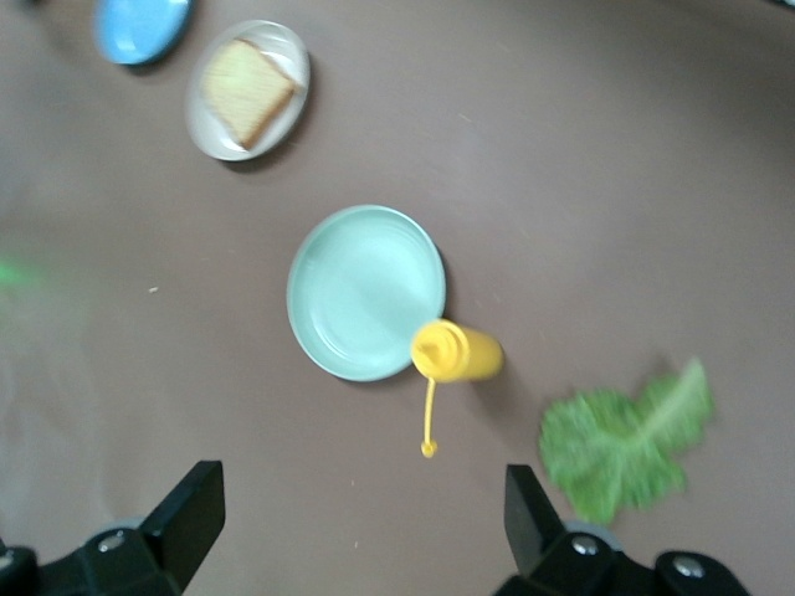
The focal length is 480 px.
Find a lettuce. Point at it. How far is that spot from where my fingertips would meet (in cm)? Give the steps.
Where the fingertips would meet: at (369, 475), depth ~ 16.4 cm
Lettuce: at (629, 442), depth ~ 42.2 cm
Ahead = object depth - fingertip depth = 42.2 - 16.4 = 25.8 cm
Right of the fingertips ~ 21.2 cm
Down from the fingertips ~ 6.6 cm
Distance = sqrt(ahead**2 + right**2 + down**2) = sqrt(25.8**2 + 21.2**2 + 6.6**2) = 34.0 cm
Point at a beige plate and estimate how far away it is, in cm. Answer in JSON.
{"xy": [290, 56], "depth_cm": 64.8}
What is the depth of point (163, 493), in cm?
66.3
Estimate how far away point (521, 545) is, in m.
0.13
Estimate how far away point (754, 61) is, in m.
0.43
